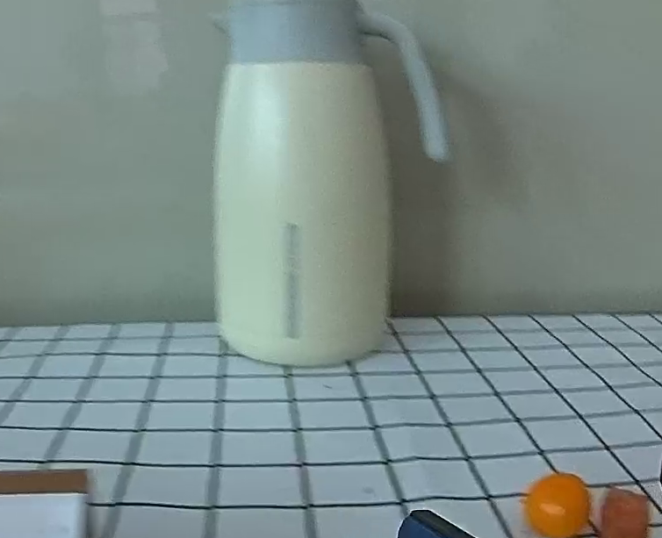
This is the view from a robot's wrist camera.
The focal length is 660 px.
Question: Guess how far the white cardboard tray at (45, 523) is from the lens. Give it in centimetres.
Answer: 22.9cm

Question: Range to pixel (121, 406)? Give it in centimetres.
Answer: 39.6cm

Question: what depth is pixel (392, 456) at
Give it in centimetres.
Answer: 35.2cm

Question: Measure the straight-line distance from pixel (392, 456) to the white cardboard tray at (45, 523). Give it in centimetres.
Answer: 19.2cm

